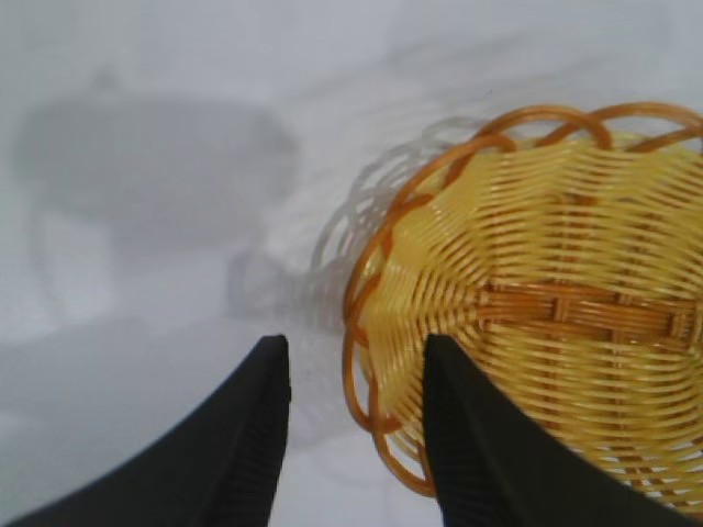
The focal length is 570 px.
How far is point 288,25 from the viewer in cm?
19.1

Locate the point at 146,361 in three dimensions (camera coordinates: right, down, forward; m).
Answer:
(-0.071, 0.038, 0.191)

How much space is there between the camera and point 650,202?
0.646ft

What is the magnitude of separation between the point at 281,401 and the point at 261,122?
0.111 metres

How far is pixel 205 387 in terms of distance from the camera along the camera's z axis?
0.638ft

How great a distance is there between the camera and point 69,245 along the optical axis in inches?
7.28

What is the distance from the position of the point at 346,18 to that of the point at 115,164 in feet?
0.299

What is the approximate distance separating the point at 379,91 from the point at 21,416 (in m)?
0.160

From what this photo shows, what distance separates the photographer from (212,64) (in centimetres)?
18.8

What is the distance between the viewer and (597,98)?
0.210 metres

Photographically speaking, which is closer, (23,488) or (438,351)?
(438,351)

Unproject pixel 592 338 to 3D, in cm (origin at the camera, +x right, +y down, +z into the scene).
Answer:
(8.2, 3.1, 20.0)

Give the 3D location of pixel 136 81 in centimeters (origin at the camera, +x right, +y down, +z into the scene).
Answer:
(-7.2, -5.4, 18.5)

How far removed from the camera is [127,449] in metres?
0.192

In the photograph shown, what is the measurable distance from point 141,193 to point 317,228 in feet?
0.194

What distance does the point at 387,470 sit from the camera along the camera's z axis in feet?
0.681

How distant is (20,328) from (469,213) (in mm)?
151

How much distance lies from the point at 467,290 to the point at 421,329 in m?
0.021

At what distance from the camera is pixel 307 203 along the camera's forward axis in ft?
0.643
